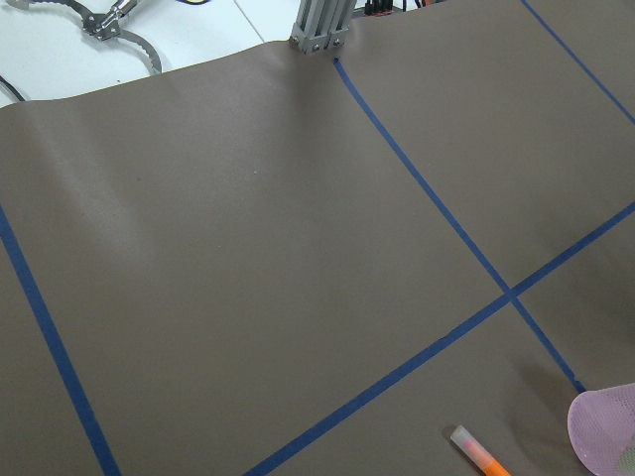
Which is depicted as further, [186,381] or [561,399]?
[561,399]

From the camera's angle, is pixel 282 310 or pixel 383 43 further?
pixel 383 43

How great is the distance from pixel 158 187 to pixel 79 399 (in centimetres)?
19.9

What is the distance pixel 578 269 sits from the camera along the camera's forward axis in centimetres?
53.5

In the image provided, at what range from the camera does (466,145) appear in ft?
1.894

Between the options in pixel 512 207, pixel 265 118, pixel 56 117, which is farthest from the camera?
pixel 512 207

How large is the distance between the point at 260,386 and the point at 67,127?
12.27 inches

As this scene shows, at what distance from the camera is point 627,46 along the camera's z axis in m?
0.775

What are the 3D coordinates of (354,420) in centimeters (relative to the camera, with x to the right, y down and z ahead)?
(3.2, 15.7, 39.8)

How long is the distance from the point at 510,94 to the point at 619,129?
0.588ft

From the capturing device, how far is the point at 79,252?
1.317 feet

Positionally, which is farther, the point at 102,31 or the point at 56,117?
the point at 102,31

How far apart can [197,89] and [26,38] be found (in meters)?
0.290

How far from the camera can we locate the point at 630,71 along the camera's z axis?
74.3 cm

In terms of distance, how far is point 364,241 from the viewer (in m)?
0.479

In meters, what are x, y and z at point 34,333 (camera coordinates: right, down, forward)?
(-0.225, 0.075, 0.365)

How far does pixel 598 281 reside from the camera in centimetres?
53.4

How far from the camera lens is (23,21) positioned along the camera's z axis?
0.617 meters

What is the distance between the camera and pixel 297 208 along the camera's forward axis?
47.6 cm

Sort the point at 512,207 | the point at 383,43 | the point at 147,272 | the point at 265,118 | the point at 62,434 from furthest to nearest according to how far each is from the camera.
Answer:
the point at 383,43, the point at 512,207, the point at 265,118, the point at 147,272, the point at 62,434

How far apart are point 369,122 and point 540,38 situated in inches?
14.79

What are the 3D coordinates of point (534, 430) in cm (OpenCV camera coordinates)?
(20.5, 18.1, 43.5)

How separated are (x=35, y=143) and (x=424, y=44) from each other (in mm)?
498
